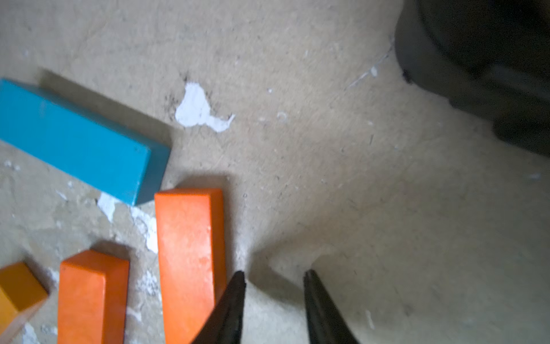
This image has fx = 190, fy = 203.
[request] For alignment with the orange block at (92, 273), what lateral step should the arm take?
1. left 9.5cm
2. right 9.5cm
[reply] 1
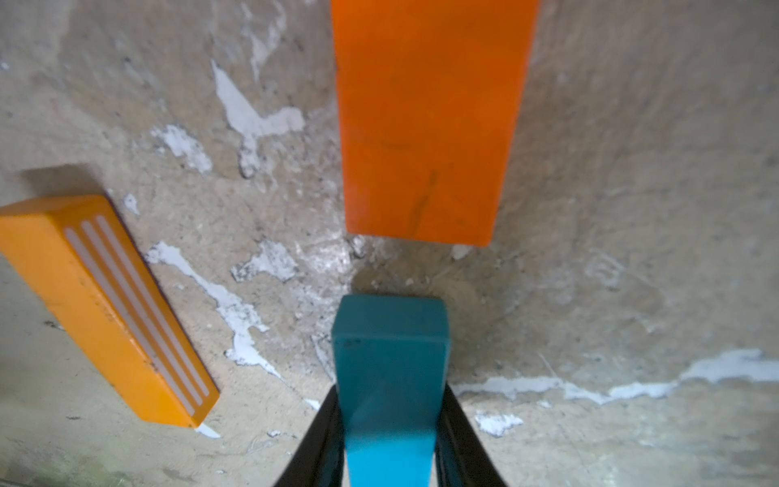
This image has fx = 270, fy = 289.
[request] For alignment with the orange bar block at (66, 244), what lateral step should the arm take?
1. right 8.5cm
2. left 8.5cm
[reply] 2
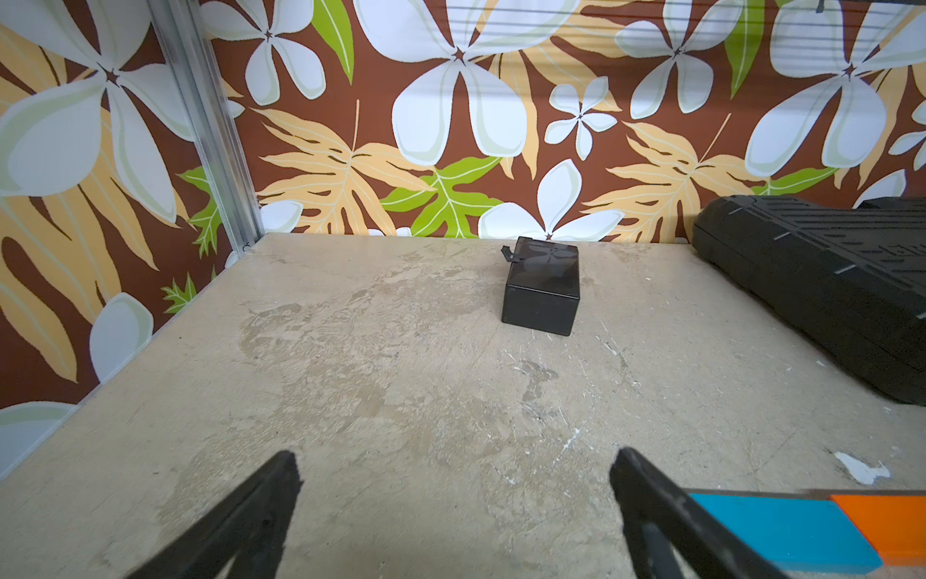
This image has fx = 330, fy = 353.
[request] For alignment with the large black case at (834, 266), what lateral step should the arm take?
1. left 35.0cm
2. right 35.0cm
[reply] 2
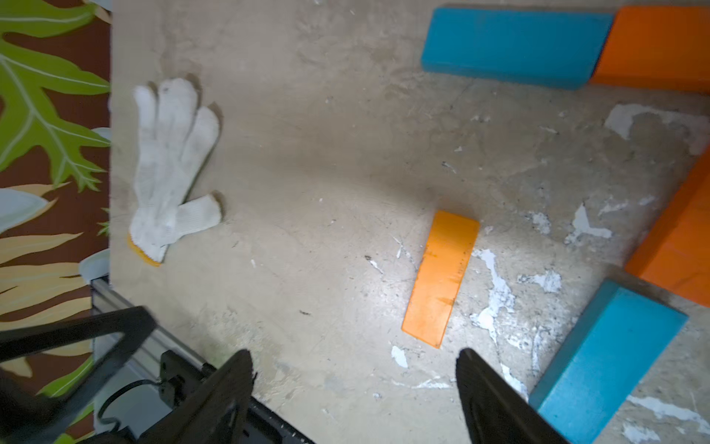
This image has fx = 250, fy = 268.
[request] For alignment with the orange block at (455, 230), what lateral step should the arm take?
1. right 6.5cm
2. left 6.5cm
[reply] 1
